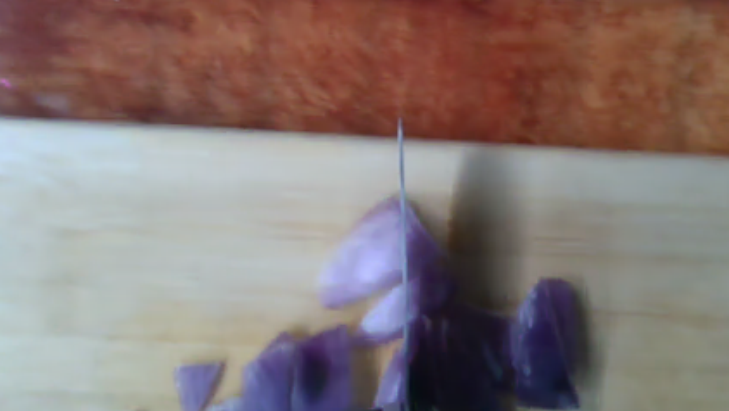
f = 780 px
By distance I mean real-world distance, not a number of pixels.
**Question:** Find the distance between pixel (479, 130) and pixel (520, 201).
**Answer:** 3.4 cm.

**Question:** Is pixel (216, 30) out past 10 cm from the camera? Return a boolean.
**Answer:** True

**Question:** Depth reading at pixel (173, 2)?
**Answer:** 30.4 cm.

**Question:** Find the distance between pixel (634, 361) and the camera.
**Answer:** 28.0 cm.

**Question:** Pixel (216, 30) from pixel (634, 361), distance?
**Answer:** 20.0 cm.

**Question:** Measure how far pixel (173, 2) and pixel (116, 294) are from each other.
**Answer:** 11.2 cm.

